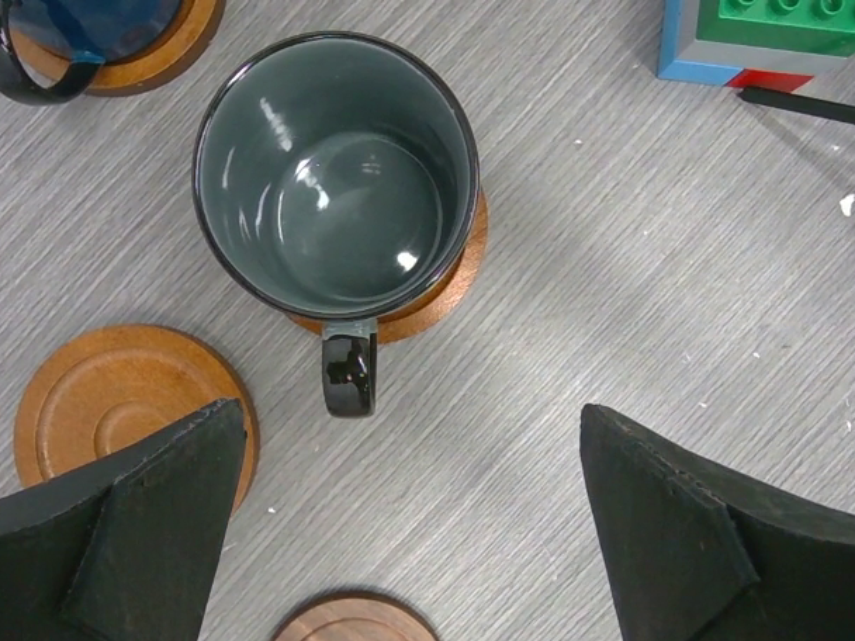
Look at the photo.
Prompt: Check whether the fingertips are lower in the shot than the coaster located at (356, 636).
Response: No.

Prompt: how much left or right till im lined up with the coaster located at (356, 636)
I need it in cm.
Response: Lining my fingers up with the coaster located at (356, 636) takes a sideways move of 2.7 centimetres left.

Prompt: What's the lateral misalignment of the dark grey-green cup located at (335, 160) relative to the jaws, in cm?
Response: Taken left-right from the claw, the dark grey-green cup located at (335, 160) is located 3.5 centimetres left.

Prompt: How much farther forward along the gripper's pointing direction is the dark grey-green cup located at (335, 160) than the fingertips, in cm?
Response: To be level with the dark grey-green cup located at (335, 160), the gripper must still advance 15.3 centimetres.

